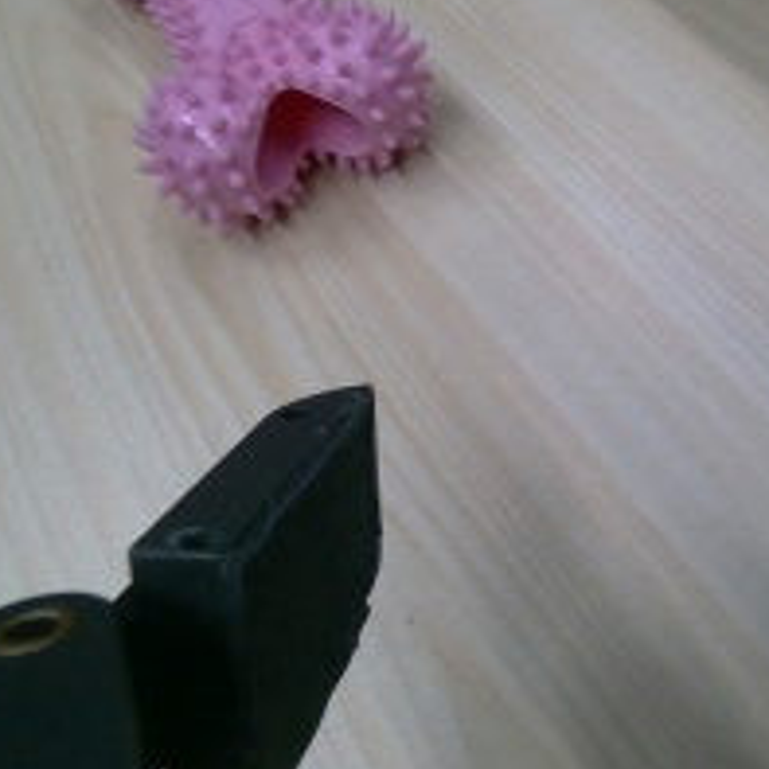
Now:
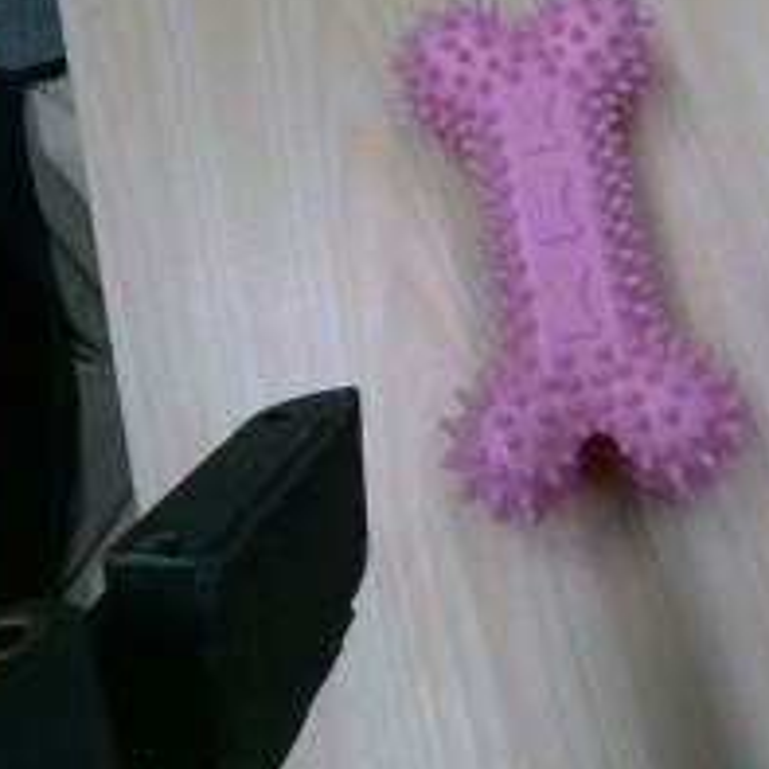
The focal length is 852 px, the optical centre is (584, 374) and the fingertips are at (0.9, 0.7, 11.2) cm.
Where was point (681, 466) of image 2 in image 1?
[382, 109]
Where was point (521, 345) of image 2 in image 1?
[194, 50]
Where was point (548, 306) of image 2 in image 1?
[211, 11]
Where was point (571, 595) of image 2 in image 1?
[321, 286]
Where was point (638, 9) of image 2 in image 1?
out of view
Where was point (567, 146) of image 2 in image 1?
out of view
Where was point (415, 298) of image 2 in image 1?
[118, 121]
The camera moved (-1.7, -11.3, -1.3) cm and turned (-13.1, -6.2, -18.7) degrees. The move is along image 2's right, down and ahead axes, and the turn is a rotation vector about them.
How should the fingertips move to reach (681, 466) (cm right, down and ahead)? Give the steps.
Same point in image 1: (382, 109)
Lens distortion: small
With the camera's turn undone = (382, 109) rotated by (13.1, 6.2, 18.7) degrees = (597, -159)
Disparity in y = -159 - 466 = -625 px
Pixels from centre = -159 - 374 = -533 px
Depth = (focal length × move down - pixels from centre × move ahead) / disparity = (852 × (-11.3) - (-533) × (-1.3)) / (-625) = (-9627.6 - 692.9) / (-625) = -10320.5 / (-625) = 16.5 cm
Right of the camera = (x - centre x) × depth / focal length = (681 - 584) × 16.5 / 852 = 1.9 cm
Down from the camera = (y - centre y) × depth / focal length = (466 - 374) × 16.5 / 852 = 1.8 cm
From the fingertips = (right, down, depth) - fingertips = (1.9, 1.8, 16.5) - (0.9, 0.7, 11.2) = (1.0, 1.1, 5.3) cm
Between the fingers? no
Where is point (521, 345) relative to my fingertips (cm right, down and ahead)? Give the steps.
Same point in image 1: (194, 50)
Lens distortion: small
With the camera's turn undone = (194, 50) rotated by (13.1, 6.2, 18.7) degrees = (422, -288)
Disparity in y = -288 - 345 = -633 px
Pixels from centre = -288 - 374 = -662 px
Depth = (focal length × move down - pixels from centre × move ahead) / disparity = (852 × (-11.3) - (-662) × (-1.3)) / (-633) = (-9627.6 - 860.6) / (-633) = -10488.2 / (-633) = 16.6 cm
Right of the camera = (x - centre x) × depth / focal length = (521 - 584) × 16.6 / 852 = -1.2 cm
Down from the camera = (y - centre y) × depth / focal length = (345 - 374) × 16.6 / 852 = -0.6 cm
From the fingertips = (right, down, depth) - fingertips = (-1.2, -0.6, 16.6) - (0.9, 0.7, 11.2) = (-2.1, -1.3, 5.4) cm
Between the fingers? no
